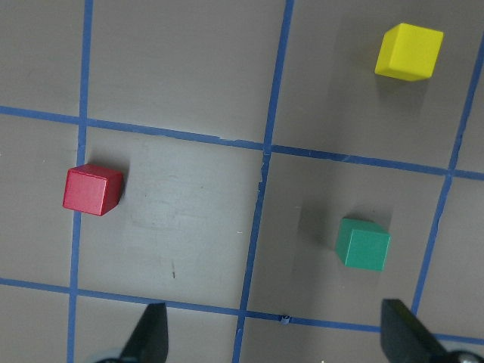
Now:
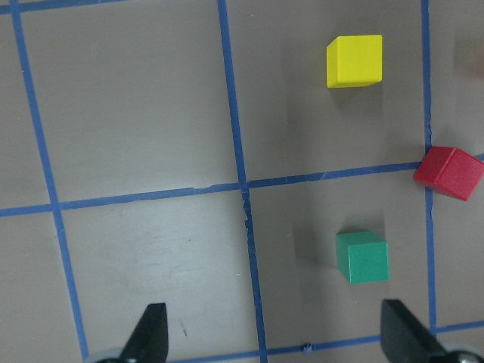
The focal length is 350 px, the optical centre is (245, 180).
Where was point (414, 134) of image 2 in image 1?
[444, 140]
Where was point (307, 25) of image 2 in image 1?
[371, 6]
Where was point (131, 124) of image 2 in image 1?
[175, 59]
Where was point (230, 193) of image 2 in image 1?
[252, 151]
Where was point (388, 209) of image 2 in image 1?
[398, 207]
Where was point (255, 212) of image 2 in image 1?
[271, 177]
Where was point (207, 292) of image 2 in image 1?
[205, 241]
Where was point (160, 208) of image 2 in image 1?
[182, 149]
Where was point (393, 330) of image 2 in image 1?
on the gripper
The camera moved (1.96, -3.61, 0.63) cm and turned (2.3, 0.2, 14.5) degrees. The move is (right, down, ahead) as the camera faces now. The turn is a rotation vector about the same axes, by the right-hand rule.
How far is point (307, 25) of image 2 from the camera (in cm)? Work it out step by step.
Same point in image 1: (371, 6)
Lens distortion: small
Corrected for the turn = (371, 6) rotated by (-2.3, -0.2, -14.5) degrees = (322, -2)
Shift in y = -2 - 25 = -27 px
Pixels from centre = -2 - 180 = -182 px
Depth = (focal length * move down - pixels from centre * move ahead) / shift = (350 * (-3.61) - (-182) * 0.63) / (-27) = (-1263.5 - (-114.66)) / (-27) = -1148.84 / (-27) = 42.5 cm
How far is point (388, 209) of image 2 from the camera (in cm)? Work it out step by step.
Same point in image 1: (398, 207)
Lens distortion: small
Corrected for the turn = (398, 207) rotated by (-2.3, -0.2, -14.5) degrees = (400, 182)
Shift in y = 182 - 209 = -27 px
Pixels from centre = 182 - 180 = 2 px
Depth = (focal length * move down - pixels from centre * move ahead) / shift = (350 * (-3.61) - 2 * 0.63) / (-27) = (-1263.5 - 1.26) / (-27) = -1264.76 / (-27) = 46.8 cm
